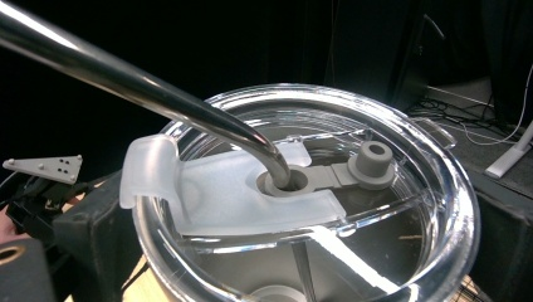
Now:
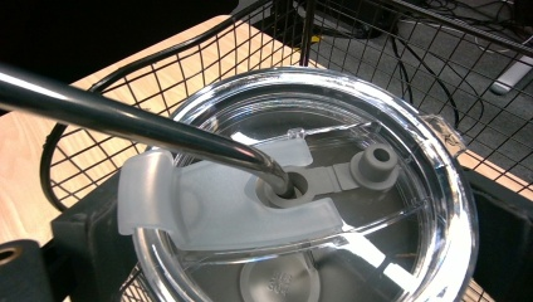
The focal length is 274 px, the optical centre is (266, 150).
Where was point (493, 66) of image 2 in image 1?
[484, 156]
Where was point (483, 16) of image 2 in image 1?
[471, 116]
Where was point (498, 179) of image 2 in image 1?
hidden
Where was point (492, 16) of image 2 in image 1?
[478, 116]
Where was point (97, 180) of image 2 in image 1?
hidden
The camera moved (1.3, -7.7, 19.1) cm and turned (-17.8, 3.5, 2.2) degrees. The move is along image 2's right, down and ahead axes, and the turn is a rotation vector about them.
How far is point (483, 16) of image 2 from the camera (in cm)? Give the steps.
Match in image 1: (471, 116)
Lens distortion: small
Without the rotation = (471, 116) rotated by (17.8, -3.5, -2.2) degrees = (461, 18)
Shift in x = 461 - 483 = -22 px
Pixels from centre = 461 - 266 = 195 px
Depth = (focal length * move right - pixels from centre * move ahead) / shift = (274 * 1.3 - 195 * 19.1) / (-22) = (356.2 - 3724.5) / (-22) = -3368.3 / (-22) = 153.1 cm
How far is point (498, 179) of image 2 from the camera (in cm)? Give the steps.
Match in image 1: hidden, so can't triangulate
Depth ~ 27.2 cm
